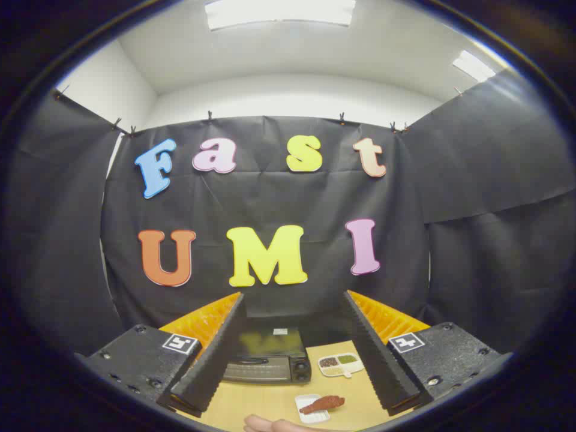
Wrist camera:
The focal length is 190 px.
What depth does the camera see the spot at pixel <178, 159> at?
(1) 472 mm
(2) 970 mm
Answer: 2
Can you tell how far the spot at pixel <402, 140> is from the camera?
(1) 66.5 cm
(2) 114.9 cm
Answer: 2
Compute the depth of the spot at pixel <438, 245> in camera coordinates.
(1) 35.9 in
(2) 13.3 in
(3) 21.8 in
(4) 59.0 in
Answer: 1
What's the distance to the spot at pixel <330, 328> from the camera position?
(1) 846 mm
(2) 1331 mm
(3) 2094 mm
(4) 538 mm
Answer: 1
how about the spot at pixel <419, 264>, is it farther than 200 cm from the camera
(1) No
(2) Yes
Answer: 1
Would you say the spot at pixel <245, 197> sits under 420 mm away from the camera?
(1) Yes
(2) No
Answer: 2
